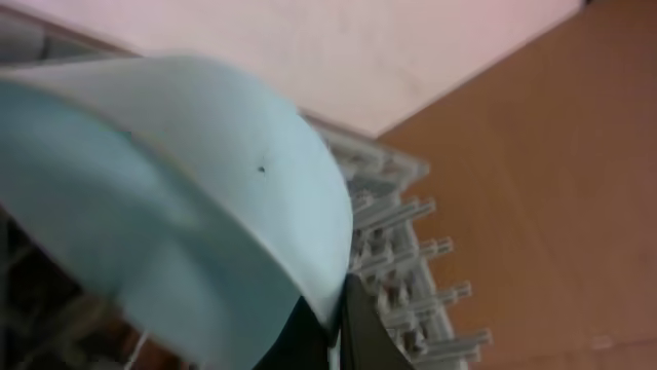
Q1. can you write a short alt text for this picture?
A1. a blurry, tilted close-up of a pale blue curved object at a dark gripper tip, with a grey rack with prongs behind it.

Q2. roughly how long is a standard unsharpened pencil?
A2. about 19 cm

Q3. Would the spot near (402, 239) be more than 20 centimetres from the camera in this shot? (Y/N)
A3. Y

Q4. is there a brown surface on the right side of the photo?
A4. yes, there is

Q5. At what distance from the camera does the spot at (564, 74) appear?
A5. 48 centimetres

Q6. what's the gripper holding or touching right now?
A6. it seems to be gripping the edge of a pale blue, curved dish-like object.

